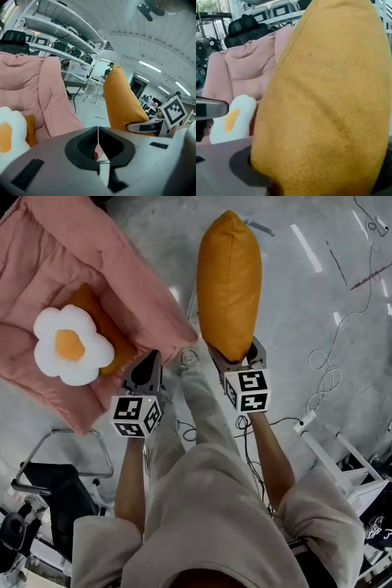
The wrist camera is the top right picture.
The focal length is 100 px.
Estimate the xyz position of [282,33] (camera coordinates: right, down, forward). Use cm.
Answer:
(-8.6, -37.1, 55.2)

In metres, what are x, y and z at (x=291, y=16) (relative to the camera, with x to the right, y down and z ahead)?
(-0.088, -0.951, 1.040)

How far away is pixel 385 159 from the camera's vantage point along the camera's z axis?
5.8cm

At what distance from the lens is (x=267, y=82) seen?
63.8cm

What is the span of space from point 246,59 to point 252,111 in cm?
33.8

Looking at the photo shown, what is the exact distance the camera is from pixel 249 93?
0.672m

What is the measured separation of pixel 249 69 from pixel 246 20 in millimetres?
811

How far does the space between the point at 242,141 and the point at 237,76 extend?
694mm

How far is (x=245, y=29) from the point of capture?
1053 mm

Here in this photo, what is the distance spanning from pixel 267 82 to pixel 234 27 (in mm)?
935

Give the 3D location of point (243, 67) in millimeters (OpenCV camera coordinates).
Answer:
(-328, -183, 643)

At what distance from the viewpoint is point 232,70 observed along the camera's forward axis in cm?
66.5

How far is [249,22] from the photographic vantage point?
100.5cm

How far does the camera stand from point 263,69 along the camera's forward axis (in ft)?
2.094

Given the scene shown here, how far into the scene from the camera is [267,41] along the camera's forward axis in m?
0.593

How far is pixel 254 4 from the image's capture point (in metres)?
1.371
